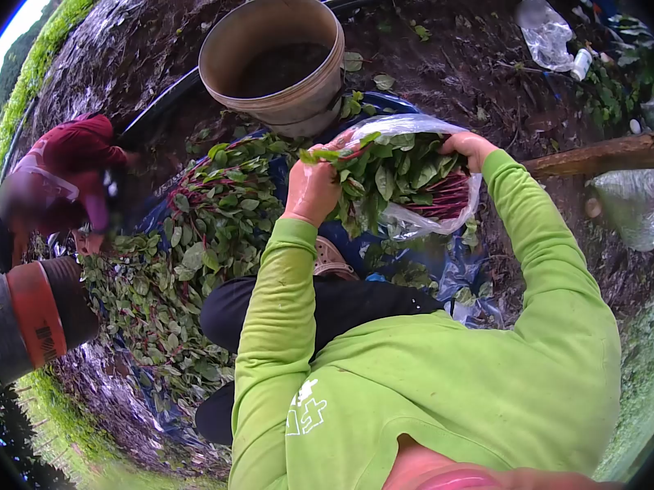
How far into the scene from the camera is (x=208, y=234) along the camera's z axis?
0.79 m

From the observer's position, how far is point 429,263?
2.451 ft

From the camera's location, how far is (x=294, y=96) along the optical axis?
401 millimetres

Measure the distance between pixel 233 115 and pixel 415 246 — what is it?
74.4 centimetres

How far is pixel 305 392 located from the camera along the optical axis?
0.25m

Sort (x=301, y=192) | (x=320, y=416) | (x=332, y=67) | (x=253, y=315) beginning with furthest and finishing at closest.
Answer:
(x=332, y=67), (x=301, y=192), (x=253, y=315), (x=320, y=416)

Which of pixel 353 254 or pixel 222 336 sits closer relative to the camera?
pixel 222 336

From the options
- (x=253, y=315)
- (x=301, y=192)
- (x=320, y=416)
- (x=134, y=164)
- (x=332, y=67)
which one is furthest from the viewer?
(x=134, y=164)

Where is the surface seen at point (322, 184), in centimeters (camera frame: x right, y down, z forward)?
(-0.6, -8.2, 33.2)

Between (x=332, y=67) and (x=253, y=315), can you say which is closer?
(x=253, y=315)

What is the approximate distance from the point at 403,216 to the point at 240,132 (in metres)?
0.63

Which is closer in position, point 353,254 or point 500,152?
point 500,152

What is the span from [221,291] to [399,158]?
0.40 meters

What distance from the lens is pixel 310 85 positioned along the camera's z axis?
0.39 metres

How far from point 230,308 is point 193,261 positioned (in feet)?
1.62

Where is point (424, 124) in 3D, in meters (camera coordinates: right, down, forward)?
(0.179, -0.221, 0.395)

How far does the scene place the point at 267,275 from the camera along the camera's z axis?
0.33 meters

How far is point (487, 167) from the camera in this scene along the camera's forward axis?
35.8cm

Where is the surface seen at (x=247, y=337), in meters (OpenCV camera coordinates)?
(-0.102, 0.118, 0.295)

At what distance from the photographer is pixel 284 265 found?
321mm

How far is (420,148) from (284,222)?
308 mm

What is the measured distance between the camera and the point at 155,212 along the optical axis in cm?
81.2

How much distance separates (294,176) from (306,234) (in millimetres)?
92
